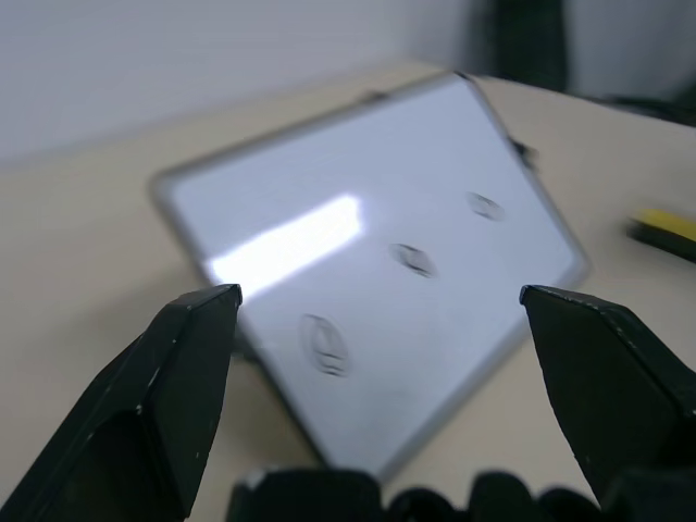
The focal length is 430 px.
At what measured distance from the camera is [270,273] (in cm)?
22.7

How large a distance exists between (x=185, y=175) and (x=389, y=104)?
0.16 meters

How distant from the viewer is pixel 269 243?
23.1cm

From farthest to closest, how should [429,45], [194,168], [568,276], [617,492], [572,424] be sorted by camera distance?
[429,45]
[568,276]
[194,168]
[572,424]
[617,492]

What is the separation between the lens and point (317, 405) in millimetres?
217

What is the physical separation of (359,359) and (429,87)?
219 mm

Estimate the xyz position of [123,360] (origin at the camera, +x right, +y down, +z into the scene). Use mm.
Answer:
(-34, 15, 65)

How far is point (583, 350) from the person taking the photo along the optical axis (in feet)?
0.26

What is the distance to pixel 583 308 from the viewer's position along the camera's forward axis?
0.262ft

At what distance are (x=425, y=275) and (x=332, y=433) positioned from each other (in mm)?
113

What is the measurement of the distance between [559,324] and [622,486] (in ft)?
0.14

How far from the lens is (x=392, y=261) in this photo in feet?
0.87

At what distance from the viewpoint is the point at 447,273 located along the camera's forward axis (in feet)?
0.93

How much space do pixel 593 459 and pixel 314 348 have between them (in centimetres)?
16.2

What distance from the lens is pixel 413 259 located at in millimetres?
273

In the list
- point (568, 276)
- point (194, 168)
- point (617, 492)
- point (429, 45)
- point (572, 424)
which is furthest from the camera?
point (429, 45)

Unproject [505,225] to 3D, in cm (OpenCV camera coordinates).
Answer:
(11.8, -2.9, 32.1)

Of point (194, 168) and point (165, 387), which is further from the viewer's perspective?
point (194, 168)

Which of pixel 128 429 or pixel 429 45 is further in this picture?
pixel 429 45

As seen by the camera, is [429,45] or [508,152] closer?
[508,152]

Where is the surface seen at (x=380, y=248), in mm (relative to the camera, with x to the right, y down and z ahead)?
(20, -9, 263)

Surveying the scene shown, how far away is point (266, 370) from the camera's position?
0.694 feet

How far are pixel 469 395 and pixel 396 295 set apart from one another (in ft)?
0.27
